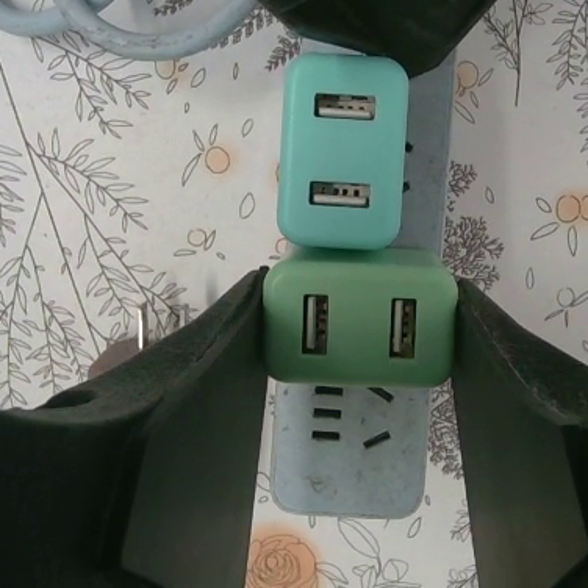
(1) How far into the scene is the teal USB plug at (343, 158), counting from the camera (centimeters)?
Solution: 12.3 centimeters
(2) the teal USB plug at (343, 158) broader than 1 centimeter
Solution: yep
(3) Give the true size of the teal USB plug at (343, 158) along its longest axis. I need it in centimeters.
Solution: 3.8 centimeters
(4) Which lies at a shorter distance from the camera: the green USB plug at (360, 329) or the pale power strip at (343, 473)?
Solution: the green USB plug
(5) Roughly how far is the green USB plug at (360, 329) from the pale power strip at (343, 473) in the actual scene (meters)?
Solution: 0.067 meters
